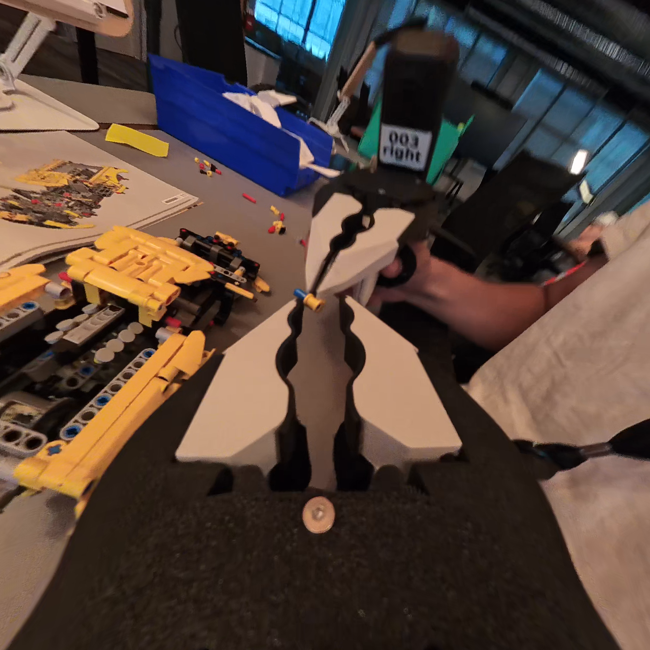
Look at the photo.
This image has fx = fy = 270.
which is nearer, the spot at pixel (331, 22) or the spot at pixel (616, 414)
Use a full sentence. Looking at the spot at pixel (331, 22) and the spot at pixel (616, 414), the camera sits closer to the spot at pixel (616, 414).
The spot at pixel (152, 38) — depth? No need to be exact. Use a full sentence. The distance from the camera to the spot at pixel (152, 38) is 59 cm.
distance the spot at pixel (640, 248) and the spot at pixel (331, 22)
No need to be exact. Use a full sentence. The direct distance between the spot at pixel (640, 248) and the spot at pixel (331, 22) works out to 717 cm.
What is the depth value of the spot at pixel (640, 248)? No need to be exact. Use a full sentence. The spot at pixel (640, 248) sits 24 cm from the camera.
